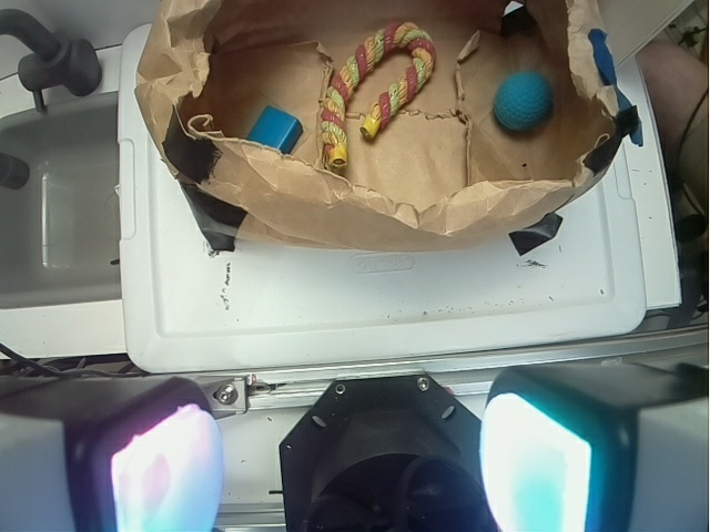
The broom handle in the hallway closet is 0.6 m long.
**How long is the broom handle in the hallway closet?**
0.6 m

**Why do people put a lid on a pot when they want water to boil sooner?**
The lid keeps heat and steam in, so the water warms up faster.

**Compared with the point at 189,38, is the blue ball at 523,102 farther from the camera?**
yes

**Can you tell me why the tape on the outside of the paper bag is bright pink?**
It isn't pink; it's black and blue.

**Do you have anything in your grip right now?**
No, my gripper is open and isn't holding or touching anything.

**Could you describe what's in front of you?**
I see an open brown paper bag with a twisted rope, a ball and a small block inside it. The bag sits on a white plastic surface, with a sink and tap off to the left. My own two glowing fingers show at the bottom of the view.

